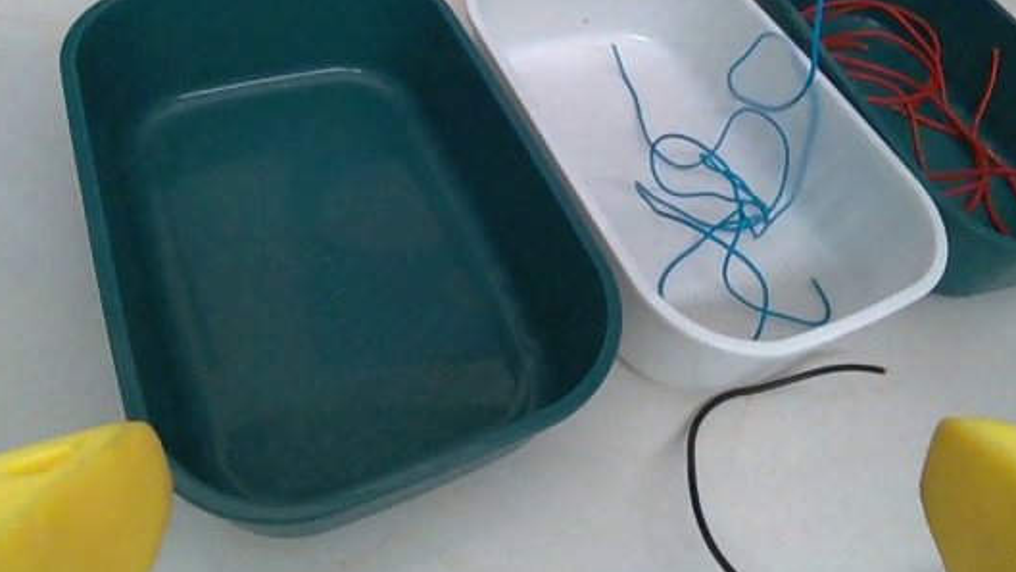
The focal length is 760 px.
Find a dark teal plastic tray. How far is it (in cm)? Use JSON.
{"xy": [358, 286], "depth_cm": 32.4}
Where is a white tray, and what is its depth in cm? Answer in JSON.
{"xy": [861, 229], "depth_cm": 37.1}
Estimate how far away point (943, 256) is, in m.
0.323
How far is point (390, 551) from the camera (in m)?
0.264
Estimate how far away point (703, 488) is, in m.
0.302
